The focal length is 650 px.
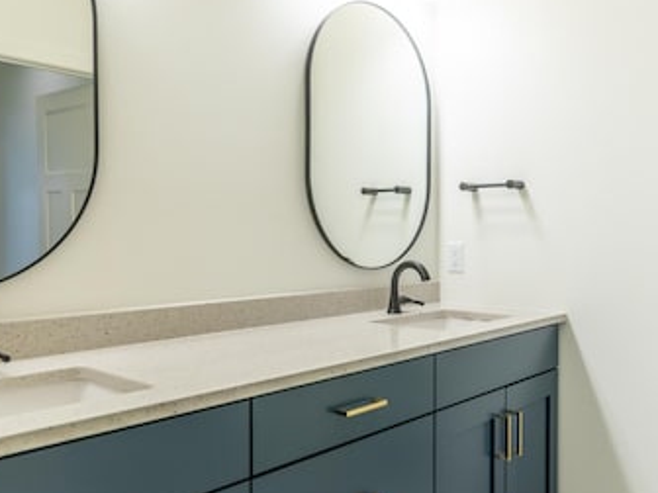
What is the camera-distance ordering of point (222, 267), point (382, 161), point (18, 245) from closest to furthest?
point (18, 245)
point (222, 267)
point (382, 161)

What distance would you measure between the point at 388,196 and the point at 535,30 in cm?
78

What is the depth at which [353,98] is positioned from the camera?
2308 mm

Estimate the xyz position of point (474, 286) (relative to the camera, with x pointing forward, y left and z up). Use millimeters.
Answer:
(2467, -563, -154)

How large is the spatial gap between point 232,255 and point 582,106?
1.26m

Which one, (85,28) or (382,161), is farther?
(382,161)

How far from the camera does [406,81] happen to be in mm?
2492

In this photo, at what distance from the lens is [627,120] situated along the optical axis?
204 cm

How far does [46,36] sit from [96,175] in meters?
0.33

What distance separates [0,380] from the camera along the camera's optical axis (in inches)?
50.9

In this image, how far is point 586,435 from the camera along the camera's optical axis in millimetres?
2146

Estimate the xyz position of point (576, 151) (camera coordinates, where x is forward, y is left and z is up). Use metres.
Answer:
(2.16, -0.84, 0.32)

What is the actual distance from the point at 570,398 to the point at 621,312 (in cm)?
36

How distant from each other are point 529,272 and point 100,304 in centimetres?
143

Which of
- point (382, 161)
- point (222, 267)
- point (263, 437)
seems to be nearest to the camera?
point (263, 437)

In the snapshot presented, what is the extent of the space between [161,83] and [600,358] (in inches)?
63.1

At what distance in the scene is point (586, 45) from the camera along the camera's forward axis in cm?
214

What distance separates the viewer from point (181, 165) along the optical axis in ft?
5.97

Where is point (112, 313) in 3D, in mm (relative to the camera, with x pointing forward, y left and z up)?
(1624, 517, -163)

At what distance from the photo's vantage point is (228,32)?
193 cm

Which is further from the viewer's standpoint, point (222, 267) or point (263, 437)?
point (222, 267)

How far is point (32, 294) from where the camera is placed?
1536mm

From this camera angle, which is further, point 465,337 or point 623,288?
point 623,288
